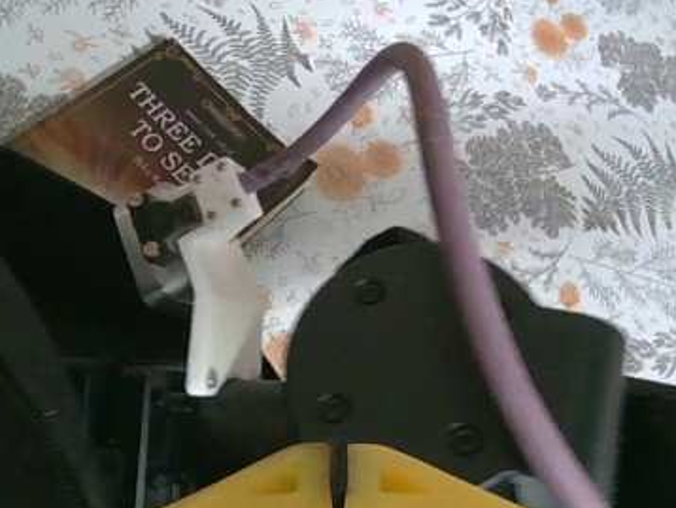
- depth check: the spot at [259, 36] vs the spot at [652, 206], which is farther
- That would be the spot at [652, 206].
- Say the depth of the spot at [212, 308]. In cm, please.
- That's 23.9 centimetres.
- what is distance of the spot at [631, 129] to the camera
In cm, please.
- I'd say 69.2 centimetres.
